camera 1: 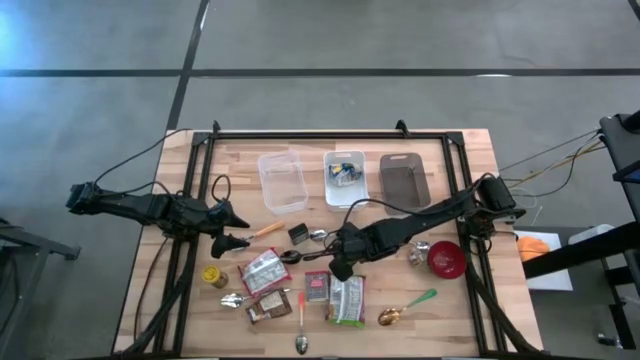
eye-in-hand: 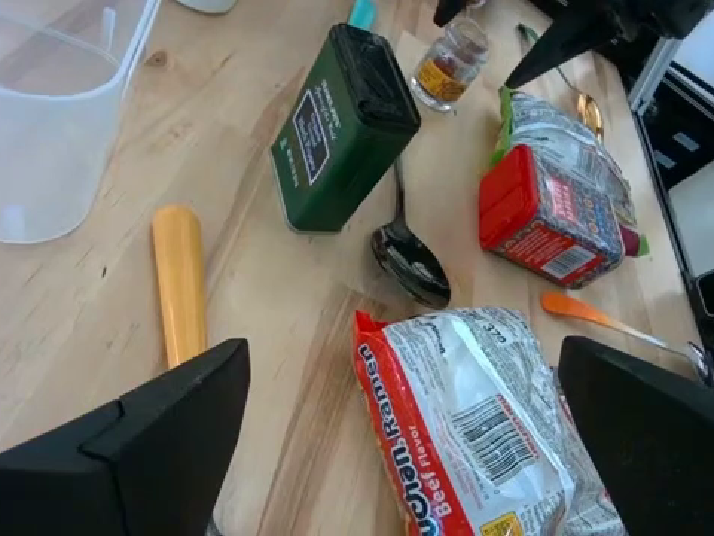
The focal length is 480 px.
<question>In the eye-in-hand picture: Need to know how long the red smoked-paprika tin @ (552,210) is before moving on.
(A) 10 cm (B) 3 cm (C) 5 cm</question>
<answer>(A) 10 cm</answer>
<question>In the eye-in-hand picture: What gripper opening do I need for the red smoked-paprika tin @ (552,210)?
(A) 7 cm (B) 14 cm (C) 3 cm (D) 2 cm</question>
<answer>(A) 7 cm</answer>
